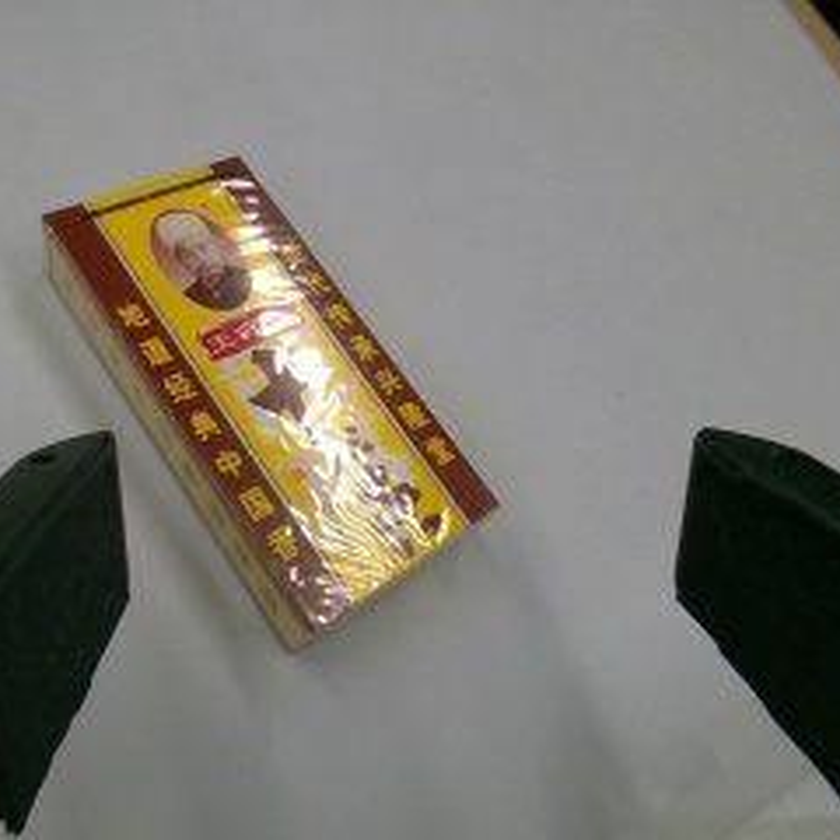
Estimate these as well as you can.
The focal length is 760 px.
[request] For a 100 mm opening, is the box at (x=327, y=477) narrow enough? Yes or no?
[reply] Yes
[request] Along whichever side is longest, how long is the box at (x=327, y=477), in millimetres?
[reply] 118
